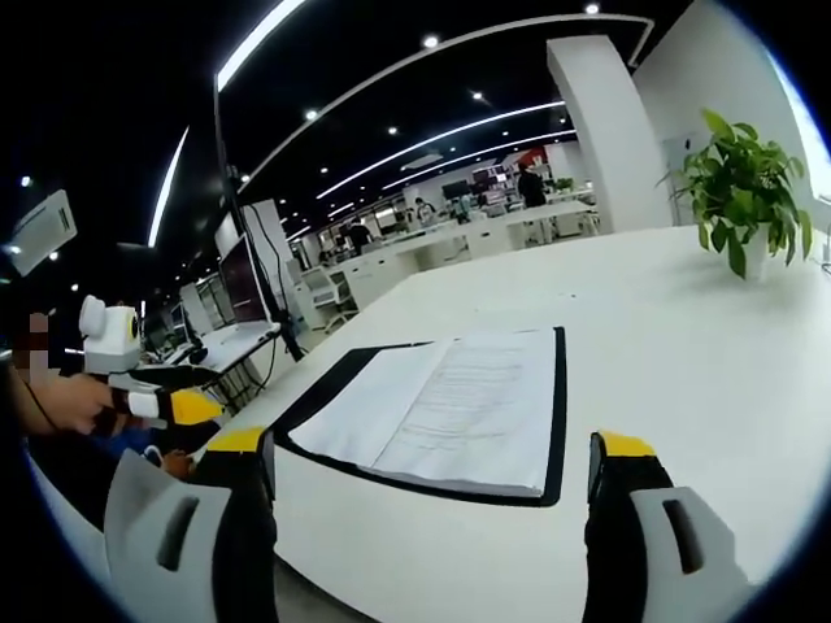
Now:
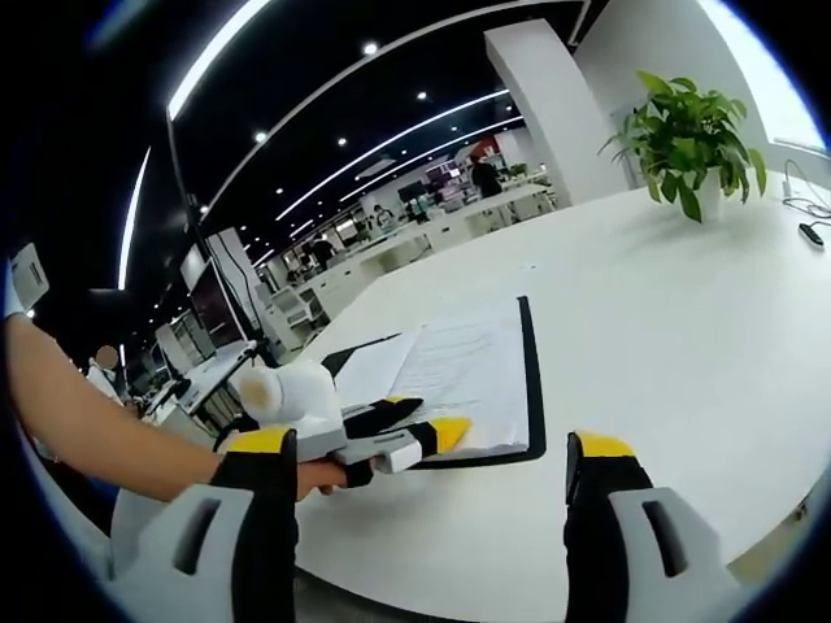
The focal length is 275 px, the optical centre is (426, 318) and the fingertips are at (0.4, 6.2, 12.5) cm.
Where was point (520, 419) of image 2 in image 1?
[539, 462]
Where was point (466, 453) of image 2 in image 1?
[482, 488]
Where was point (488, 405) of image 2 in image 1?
[509, 440]
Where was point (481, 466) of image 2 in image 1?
[494, 502]
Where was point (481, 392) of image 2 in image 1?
[503, 425]
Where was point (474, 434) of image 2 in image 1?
[492, 469]
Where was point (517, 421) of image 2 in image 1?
[537, 463]
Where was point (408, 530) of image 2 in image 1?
[409, 549]
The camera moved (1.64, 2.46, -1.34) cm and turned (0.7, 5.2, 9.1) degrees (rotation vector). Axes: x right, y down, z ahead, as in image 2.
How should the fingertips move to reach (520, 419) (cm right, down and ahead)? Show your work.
Same point in image 1: (539, 462)
Lens distortion: too large to triangulate
Depth by eye ~ 23.1 cm
Right of the camera ~ 8.6 cm
Down from the camera ~ 9.3 cm
From the fingertips = (right, down, depth) - fingertips = (8.6, 9.3, 23.1) - (0.4, 6.2, 12.5) = (8.2, 3.1, 10.6) cm
Between the fingers? no
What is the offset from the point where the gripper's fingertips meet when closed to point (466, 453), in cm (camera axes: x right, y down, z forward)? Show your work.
Same point in image 1: (482, 488)
Lens distortion: too large to triangulate
Depth by eye ~ 23.0 cm
Right of the camera ~ 3.7 cm
Down from the camera ~ 12.4 cm
From the fingertips = (right, down, depth) - fingertips = (3.7, 12.4, 23.0) - (0.4, 6.2, 12.5) = (3.3, 6.2, 10.5) cm
Between the fingers? no
